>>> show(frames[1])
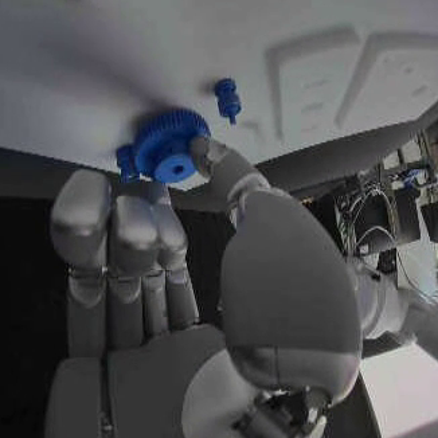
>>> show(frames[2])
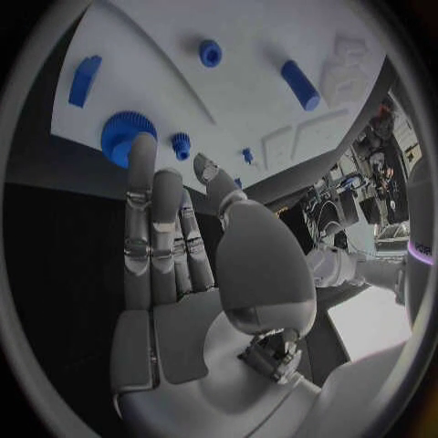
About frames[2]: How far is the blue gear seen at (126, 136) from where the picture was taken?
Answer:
about 8.6 cm
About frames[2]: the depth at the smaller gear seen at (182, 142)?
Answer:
about 12.3 cm
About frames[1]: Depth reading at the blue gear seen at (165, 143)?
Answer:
about 11.9 cm
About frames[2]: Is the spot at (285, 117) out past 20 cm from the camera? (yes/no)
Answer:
no
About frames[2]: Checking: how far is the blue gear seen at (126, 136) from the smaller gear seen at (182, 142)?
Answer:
about 5.8 cm
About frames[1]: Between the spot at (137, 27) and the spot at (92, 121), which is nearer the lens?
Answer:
the spot at (137, 27)
